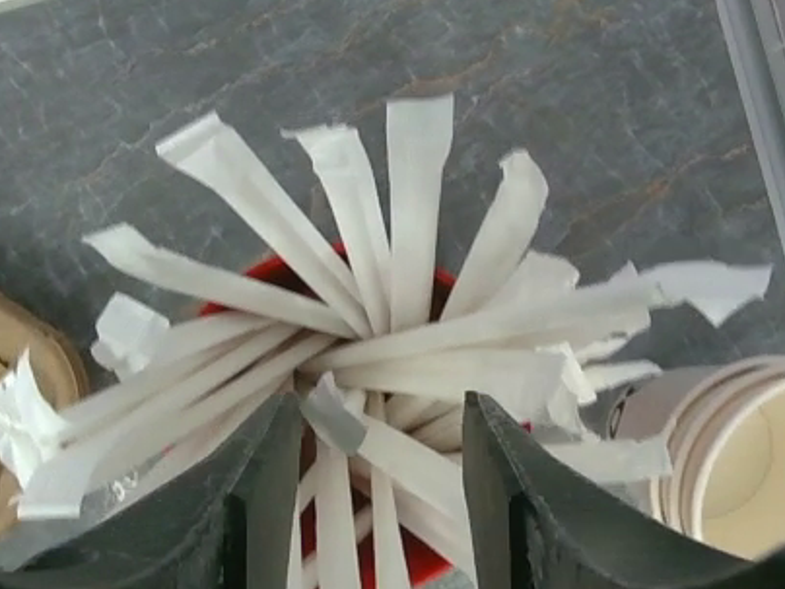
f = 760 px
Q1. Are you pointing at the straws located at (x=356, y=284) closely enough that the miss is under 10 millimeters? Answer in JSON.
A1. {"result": false}

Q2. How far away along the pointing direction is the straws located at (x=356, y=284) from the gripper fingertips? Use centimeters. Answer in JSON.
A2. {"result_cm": 6.1}

